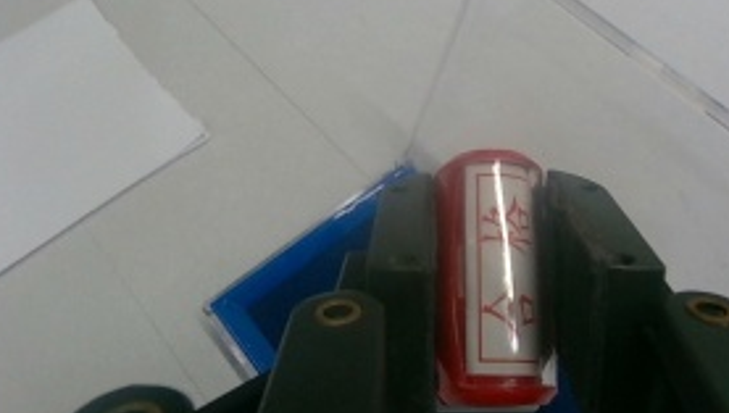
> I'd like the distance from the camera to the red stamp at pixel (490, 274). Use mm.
It's about 89 mm away.
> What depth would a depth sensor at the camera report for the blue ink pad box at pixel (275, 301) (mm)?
It's 188 mm away.
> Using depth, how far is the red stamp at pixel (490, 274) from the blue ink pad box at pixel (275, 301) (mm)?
Roughly 112 mm.
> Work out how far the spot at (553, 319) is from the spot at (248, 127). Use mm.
Close to 179 mm.
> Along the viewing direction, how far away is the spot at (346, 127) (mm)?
Maybe 237 mm.
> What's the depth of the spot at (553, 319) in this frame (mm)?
Somewhere near 88 mm.
